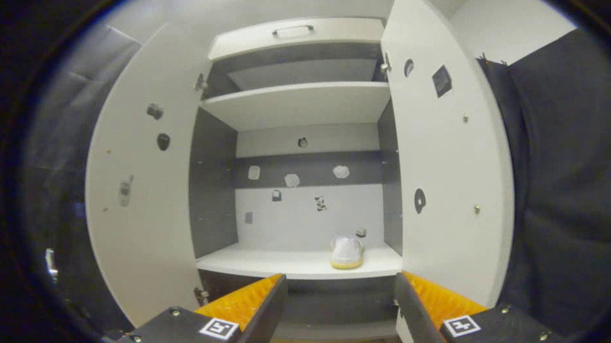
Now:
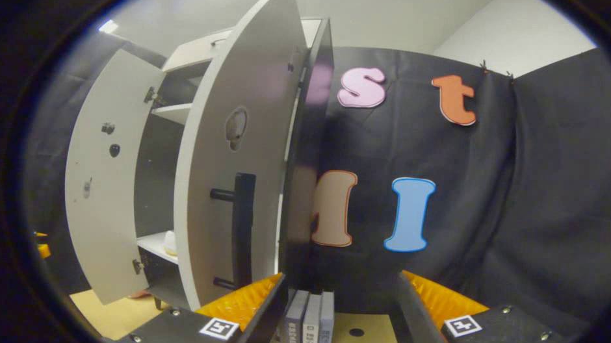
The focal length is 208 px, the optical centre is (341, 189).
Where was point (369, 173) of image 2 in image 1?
hidden
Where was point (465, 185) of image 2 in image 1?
hidden
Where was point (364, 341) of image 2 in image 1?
hidden
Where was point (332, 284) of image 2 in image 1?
hidden
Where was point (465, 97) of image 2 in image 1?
hidden
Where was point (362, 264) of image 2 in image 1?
hidden
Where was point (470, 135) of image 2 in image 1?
hidden
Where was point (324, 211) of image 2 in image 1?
hidden
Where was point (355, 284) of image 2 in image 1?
hidden
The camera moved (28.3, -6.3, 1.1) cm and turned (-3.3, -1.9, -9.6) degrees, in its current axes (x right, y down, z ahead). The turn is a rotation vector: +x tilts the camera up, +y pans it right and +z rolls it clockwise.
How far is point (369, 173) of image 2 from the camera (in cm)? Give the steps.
Same point in image 1: hidden, so can't triangulate
Estimated depth ≈ 76.5 cm
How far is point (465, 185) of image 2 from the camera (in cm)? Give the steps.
Same point in image 1: hidden, so can't triangulate
Estimated depth ≈ 72.2 cm
